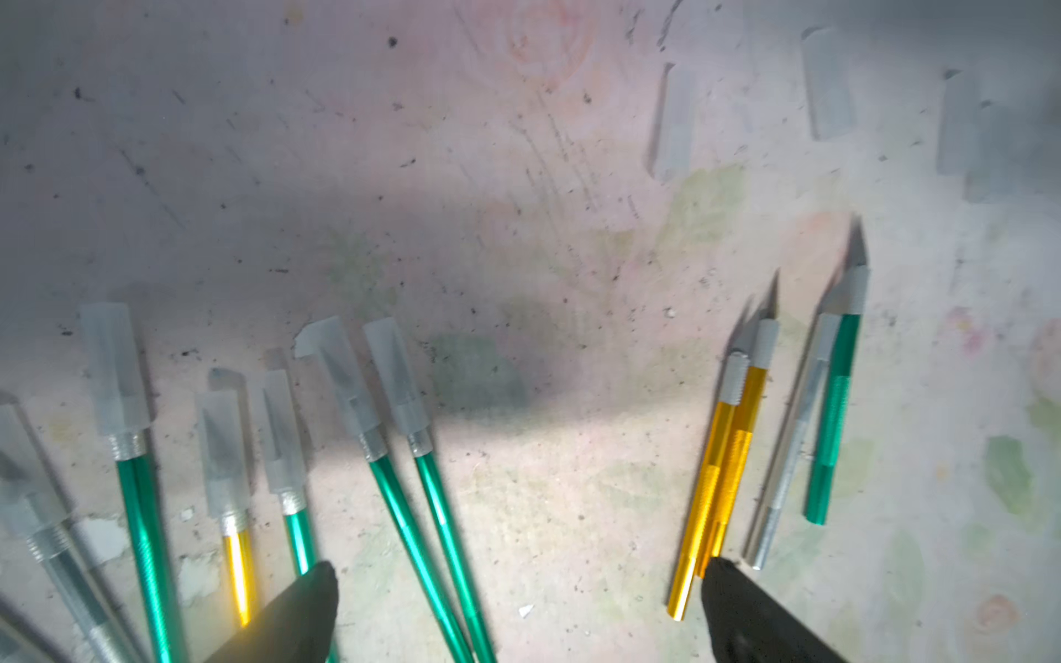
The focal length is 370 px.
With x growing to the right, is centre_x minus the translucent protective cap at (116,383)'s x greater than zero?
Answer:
Yes
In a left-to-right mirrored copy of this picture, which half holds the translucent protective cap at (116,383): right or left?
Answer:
Right
